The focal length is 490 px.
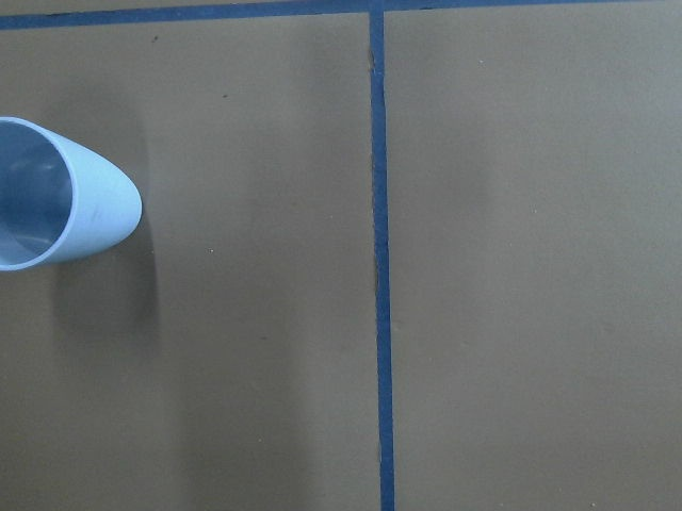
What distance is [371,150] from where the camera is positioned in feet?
1.15

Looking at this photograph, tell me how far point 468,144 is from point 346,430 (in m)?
0.22

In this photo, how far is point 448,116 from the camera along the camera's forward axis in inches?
13.74

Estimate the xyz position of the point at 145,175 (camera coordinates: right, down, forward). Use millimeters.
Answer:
(-142, -57, 357)

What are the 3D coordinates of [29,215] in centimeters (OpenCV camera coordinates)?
(-20.4, -2.5, 32.1)

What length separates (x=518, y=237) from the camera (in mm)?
350

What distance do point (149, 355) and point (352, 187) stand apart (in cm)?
19.1

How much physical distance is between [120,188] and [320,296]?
151 mm

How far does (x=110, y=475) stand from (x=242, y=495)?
99mm

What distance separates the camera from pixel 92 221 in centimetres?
27.5

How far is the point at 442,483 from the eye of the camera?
1.169 ft

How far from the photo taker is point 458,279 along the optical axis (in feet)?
1.16

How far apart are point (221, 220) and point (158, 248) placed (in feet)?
0.17

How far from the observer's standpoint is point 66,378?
362mm

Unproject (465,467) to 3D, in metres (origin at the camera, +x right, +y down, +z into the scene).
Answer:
(0.089, 0.155, 0.356)

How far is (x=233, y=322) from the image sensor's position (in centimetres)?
35.8

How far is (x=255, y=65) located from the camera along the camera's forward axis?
352 mm

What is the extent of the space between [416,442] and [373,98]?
24.9 cm
